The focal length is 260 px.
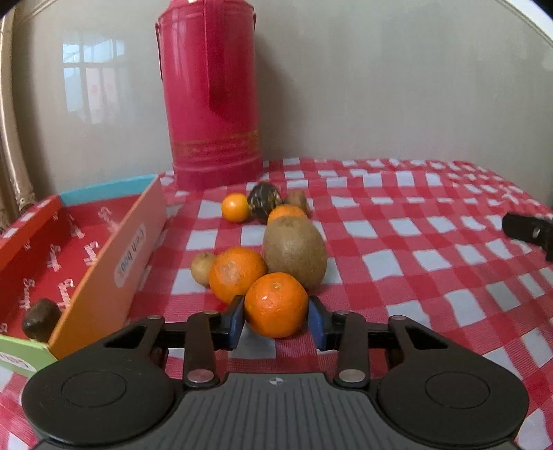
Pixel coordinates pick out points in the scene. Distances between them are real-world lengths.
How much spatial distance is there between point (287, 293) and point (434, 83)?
0.583 meters

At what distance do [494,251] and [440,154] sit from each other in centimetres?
39.0

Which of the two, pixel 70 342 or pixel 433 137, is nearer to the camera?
pixel 70 342

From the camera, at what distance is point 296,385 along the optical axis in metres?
0.058

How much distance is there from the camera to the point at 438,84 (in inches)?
16.49

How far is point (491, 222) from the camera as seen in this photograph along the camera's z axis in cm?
26.8

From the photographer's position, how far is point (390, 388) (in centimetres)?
5.3

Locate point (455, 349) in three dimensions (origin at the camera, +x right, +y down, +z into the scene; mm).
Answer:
(57, 35, 63)

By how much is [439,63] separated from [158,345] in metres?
0.669

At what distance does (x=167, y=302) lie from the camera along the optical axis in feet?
0.612

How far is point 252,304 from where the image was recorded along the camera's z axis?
5.29 inches

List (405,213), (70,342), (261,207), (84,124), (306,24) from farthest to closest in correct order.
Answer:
(84,124)
(306,24)
(405,213)
(261,207)
(70,342)

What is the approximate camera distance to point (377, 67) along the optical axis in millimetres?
407

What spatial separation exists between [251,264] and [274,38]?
1.447ft

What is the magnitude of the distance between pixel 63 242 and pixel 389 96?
2.049 feet

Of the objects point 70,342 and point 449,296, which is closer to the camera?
point 70,342

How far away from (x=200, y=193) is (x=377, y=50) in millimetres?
442

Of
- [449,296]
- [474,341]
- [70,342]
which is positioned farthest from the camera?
[449,296]

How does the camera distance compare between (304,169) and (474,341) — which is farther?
(304,169)

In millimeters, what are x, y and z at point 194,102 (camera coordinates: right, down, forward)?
(-109, -181, 298)

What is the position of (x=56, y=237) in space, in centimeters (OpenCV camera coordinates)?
(-29.1, -0.2, 24.9)

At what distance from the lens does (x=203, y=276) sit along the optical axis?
191mm

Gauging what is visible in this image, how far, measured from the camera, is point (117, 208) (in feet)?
0.935
